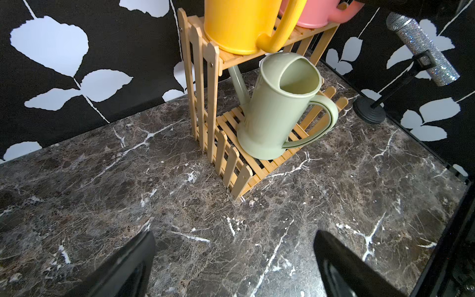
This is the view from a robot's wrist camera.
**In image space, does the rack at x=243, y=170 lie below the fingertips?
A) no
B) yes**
A

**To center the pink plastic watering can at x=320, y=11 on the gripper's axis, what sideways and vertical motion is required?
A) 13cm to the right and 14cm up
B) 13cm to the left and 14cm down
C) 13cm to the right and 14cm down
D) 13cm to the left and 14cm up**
A

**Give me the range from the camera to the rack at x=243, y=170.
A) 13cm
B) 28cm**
B

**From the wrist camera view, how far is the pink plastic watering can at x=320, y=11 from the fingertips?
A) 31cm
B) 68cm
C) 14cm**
A

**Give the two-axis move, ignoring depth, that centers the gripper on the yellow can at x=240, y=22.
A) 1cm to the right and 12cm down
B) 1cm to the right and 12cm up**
B

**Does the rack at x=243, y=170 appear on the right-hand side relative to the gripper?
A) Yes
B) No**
A

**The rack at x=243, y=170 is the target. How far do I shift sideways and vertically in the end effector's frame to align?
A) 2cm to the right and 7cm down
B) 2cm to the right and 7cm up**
A

